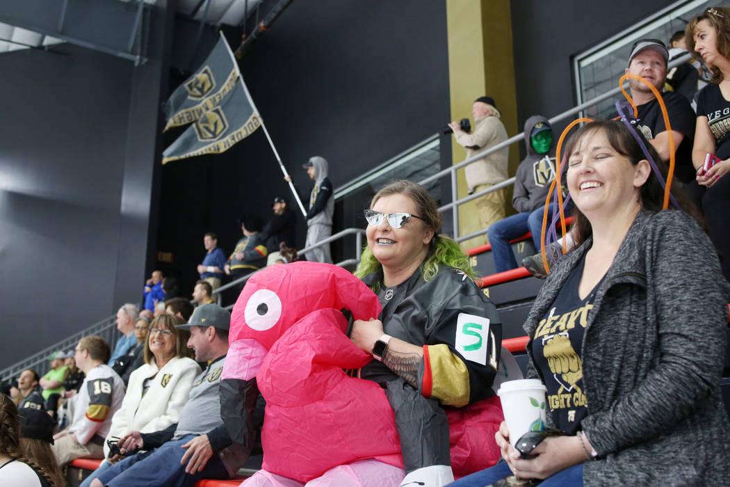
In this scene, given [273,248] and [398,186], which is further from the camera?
[273,248]

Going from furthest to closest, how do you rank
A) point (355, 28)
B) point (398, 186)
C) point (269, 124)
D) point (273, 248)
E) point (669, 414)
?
point (269, 124)
point (355, 28)
point (273, 248)
point (398, 186)
point (669, 414)

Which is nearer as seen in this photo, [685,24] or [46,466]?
[46,466]

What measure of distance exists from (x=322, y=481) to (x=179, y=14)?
11.3 metres

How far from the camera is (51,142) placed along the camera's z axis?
1119 centimetres

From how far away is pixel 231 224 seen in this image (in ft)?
36.9

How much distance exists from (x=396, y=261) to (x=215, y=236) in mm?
6199

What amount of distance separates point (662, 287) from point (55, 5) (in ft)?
34.1

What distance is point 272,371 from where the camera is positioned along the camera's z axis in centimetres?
149

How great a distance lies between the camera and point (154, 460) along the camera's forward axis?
2383 millimetres

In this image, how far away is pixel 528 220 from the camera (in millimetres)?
3570

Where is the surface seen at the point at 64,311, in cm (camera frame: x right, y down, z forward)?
(-483, 109, 1051)

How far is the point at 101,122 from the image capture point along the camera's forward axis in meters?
11.3

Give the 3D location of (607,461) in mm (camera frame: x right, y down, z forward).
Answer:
(393, 353, 1058)

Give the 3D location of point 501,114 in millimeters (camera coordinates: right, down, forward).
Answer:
(1241, -1172, 5941)

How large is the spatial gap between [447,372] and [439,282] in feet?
1.04

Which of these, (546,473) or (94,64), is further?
(94,64)

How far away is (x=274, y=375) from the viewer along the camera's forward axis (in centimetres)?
148

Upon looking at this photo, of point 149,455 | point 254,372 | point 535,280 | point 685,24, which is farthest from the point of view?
point 685,24

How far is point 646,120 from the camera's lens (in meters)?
2.60

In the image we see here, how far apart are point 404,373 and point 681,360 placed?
2.22ft

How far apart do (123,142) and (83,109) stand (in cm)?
92

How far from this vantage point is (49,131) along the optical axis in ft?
36.8
